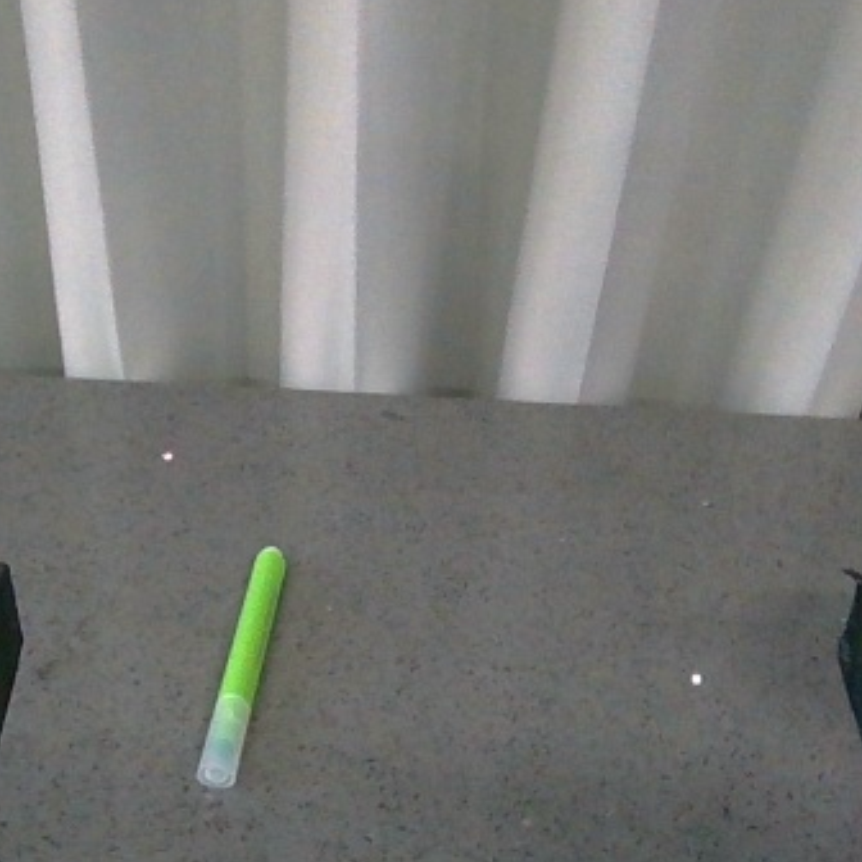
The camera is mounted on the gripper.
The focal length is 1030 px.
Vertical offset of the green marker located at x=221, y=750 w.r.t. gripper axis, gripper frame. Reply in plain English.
Looks like 10.6 inches down.
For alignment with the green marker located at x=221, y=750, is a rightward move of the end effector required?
no
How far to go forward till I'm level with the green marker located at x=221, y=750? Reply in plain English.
Approx. 8.5 inches.
